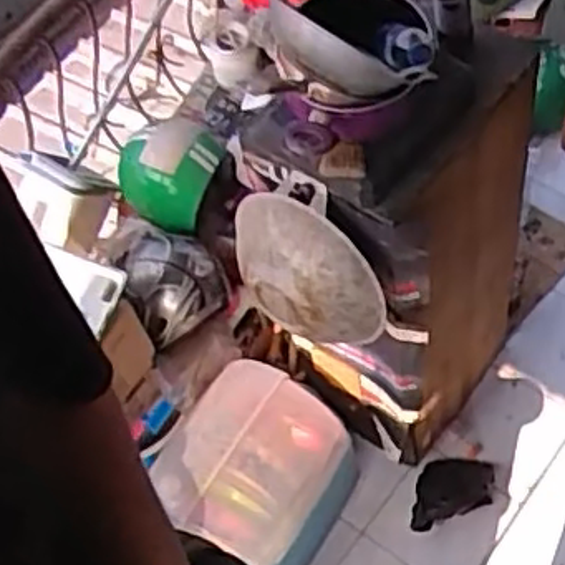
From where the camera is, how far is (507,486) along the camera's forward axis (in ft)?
8.327

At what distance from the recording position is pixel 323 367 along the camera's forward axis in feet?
7.729

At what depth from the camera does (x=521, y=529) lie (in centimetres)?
253.2

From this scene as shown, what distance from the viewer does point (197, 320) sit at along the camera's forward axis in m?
2.298

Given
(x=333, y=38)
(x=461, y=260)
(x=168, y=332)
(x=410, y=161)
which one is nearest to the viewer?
(x=333, y=38)

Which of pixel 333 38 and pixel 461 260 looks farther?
pixel 461 260

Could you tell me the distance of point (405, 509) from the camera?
2514 mm

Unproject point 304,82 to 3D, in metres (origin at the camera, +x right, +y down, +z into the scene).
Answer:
(0.034, -0.298, 1.485)

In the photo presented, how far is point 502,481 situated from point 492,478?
0.030 metres

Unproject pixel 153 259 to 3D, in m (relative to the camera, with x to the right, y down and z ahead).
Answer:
(-0.287, -0.050, 2.231)

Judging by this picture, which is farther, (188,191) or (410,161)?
(188,191)

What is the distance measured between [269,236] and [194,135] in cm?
79.8

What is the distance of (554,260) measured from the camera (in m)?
2.875

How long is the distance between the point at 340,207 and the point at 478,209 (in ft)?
1.558

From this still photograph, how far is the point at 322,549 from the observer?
249.7 cm

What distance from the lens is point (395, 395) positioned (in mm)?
2217

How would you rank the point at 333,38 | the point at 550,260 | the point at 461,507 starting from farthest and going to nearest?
the point at 550,260
the point at 461,507
the point at 333,38

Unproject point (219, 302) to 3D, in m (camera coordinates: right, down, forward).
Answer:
(-0.146, 0.048, 2.311)

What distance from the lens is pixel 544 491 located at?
8.507ft

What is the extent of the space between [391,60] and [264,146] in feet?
0.946

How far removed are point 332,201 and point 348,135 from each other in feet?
0.502

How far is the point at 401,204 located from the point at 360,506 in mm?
1165
